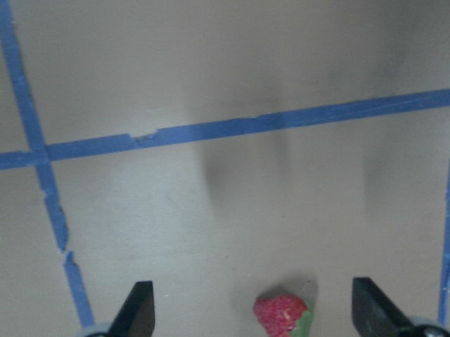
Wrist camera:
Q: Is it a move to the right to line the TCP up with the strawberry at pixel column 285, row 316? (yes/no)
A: yes
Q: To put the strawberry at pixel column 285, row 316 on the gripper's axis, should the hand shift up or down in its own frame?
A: down
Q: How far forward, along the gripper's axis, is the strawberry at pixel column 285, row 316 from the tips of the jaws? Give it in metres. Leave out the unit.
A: 0.030
